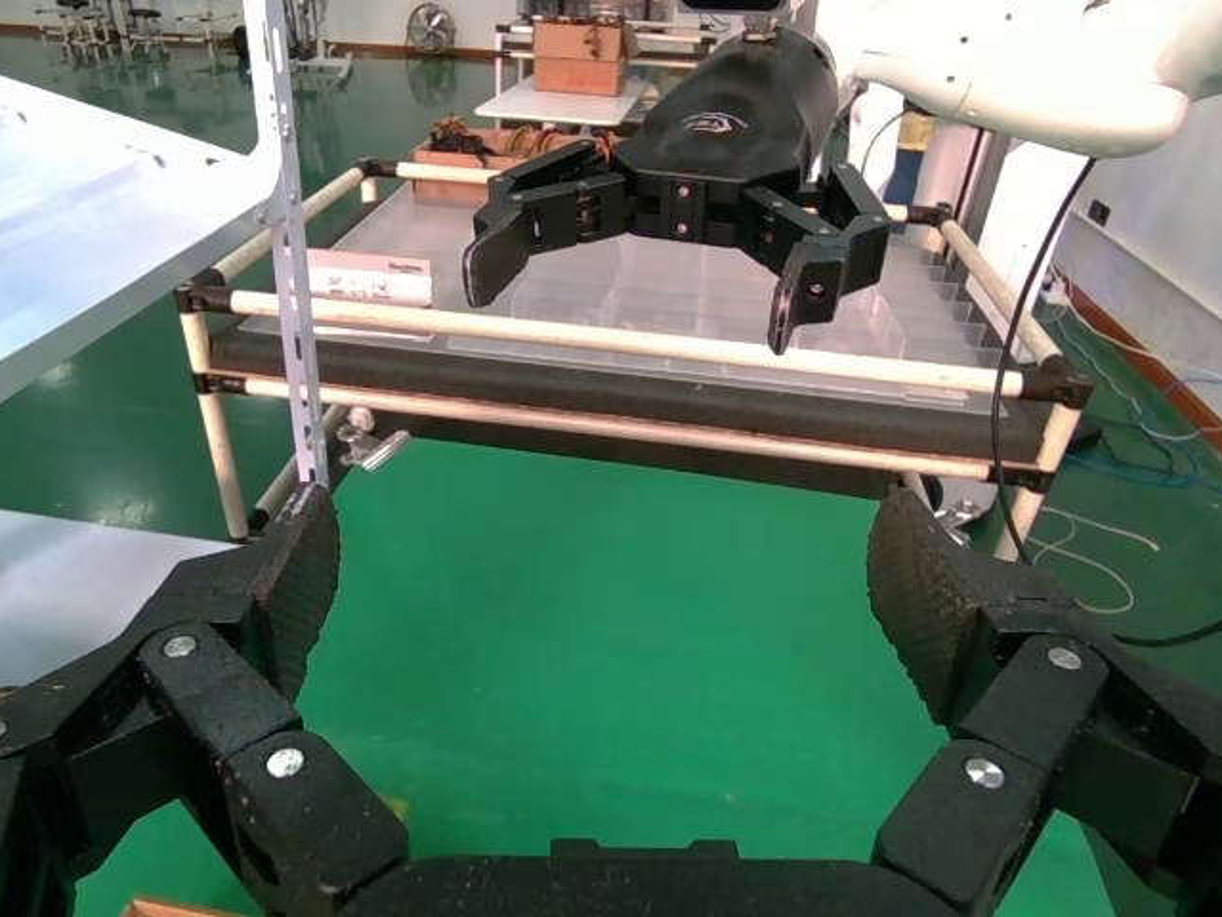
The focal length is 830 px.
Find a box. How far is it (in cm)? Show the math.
Pixel: (581, 52)
Edges: (536, 56), (627, 61)
Size in pixels = sqrt((627 - 536)**2 + (61 - 56)**2) = 91 px
Physical size ~ 33.3 cm
Distance from the camera = focal length * physical size / size in pixels = 830 * 33.3 / 91 = 303.7 cm
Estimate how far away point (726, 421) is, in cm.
100.9
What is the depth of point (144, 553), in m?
0.855
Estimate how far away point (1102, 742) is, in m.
0.101
